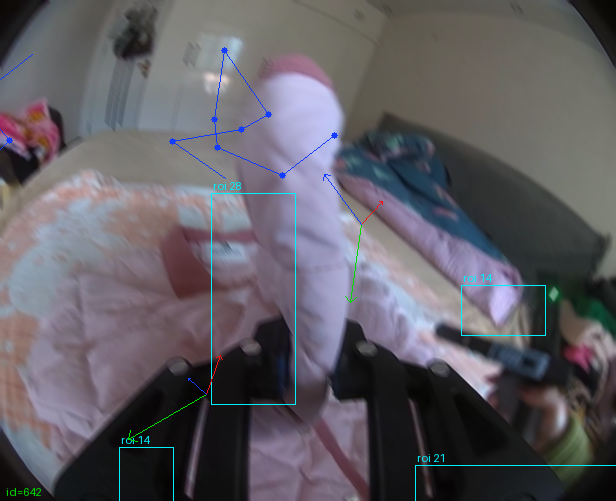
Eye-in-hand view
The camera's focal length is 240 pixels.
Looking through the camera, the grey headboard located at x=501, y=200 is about 110.1 cm away.
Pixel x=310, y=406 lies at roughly 7.8 cm from the camera.
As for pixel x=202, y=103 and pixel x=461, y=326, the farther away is pixel x=202, y=103.
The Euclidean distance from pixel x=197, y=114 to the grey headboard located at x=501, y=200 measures 267.6 cm.
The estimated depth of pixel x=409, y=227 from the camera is 84.5 cm.
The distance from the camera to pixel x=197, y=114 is 193.1 cm.
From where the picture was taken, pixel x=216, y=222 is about 51.4 cm away.
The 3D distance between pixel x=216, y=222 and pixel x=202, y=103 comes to 211.3 cm.
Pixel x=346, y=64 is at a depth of 216.6 cm.
